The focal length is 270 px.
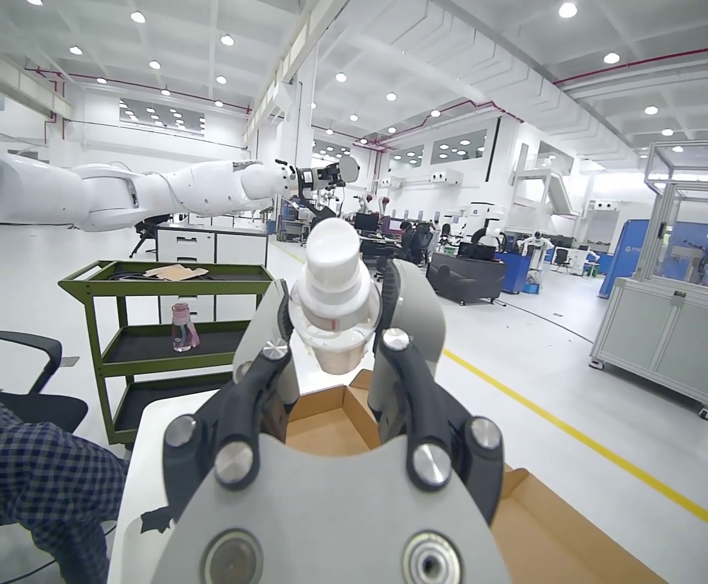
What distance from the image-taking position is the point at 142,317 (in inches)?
86.51

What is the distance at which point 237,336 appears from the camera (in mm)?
1306

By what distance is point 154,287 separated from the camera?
35.99 inches

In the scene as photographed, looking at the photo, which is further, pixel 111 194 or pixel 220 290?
pixel 220 290

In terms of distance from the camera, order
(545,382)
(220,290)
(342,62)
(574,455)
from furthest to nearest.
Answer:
(342,62) → (545,382) → (574,455) → (220,290)

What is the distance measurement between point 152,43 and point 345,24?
3.516m

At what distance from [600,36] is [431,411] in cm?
445.3

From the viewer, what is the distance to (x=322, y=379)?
76.7cm

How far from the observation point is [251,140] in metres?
6.287

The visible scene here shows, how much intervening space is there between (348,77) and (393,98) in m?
1.005

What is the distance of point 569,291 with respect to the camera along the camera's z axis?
14.344 feet

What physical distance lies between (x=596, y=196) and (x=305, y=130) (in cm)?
549.6

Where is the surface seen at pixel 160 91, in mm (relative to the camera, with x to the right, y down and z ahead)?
(-4195, -4267, 5627)

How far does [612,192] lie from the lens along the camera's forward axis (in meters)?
4.418

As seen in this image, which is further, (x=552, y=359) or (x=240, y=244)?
(x=552, y=359)

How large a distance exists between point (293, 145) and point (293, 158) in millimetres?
206

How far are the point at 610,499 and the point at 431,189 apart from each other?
613.5cm

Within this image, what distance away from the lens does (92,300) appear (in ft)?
2.766

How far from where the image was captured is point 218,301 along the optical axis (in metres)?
1.963

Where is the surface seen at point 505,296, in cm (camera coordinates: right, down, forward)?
(238.2, 23.7, 386.3)

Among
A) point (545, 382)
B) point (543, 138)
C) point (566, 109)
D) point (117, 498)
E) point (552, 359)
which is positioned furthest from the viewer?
point (543, 138)

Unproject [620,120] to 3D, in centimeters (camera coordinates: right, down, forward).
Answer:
(451.7, -263.3, 385.5)

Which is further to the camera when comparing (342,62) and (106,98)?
(106,98)
